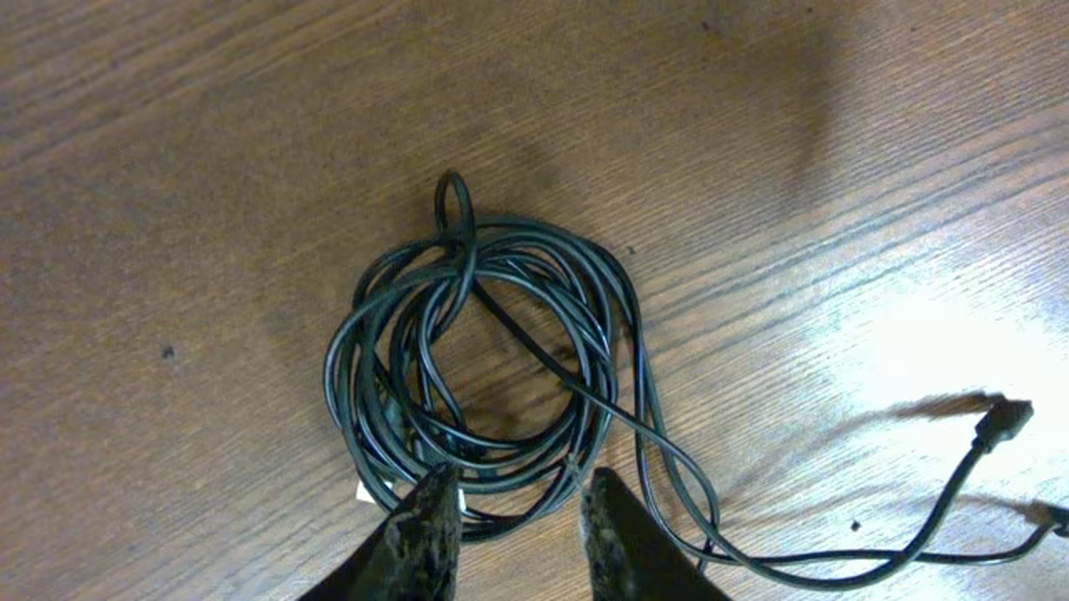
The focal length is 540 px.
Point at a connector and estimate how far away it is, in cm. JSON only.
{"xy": [1008, 416], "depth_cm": 22.8}
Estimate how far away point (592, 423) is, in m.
0.201
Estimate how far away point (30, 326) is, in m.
0.188
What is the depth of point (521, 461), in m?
0.197
